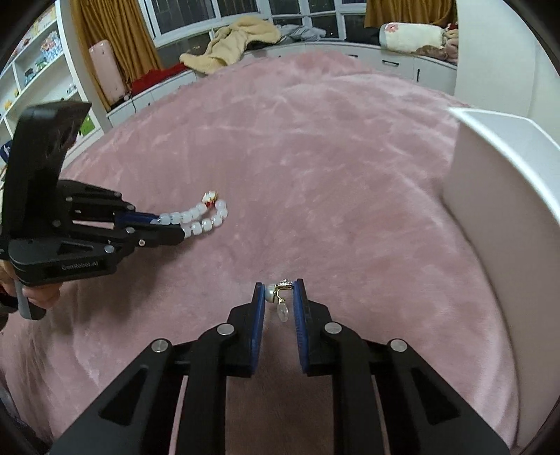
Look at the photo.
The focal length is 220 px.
Q1. whats closer to the camera the spot at pixel (172, 311) or the spot at pixel (264, 166)
A1. spot at pixel (172, 311)

Q2. So how far is the spot at pixel (196, 149) from the spot at pixel (172, 311) in millimetres? Number only.
A2. 216

Q3. How far is the spot at pixel (364, 407) from the spot at pixel (335, 125) in millimetres? Number only.
A3. 293

